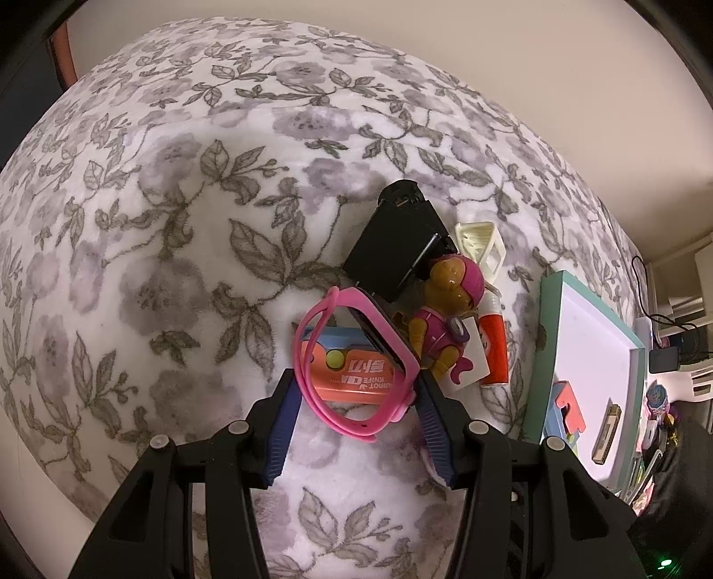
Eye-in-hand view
### Work out how far point x=442, y=240 is from the camera's viewpoint. Give it in cm.
15.9 centimeters

### Can you tell me whether point x=469, y=380 or point x=485, y=397 is closer to the camera?
Point x=469, y=380

### I want the one farther from the camera, point x=400, y=92 or point x=199, y=422.
Point x=400, y=92

### Estimate the camera's range to point x=406, y=536. Give it in cm.
14.7 centimeters

### Estimate the distance between the camera and point x=360, y=498. Give it in cm.
14.9 centimeters

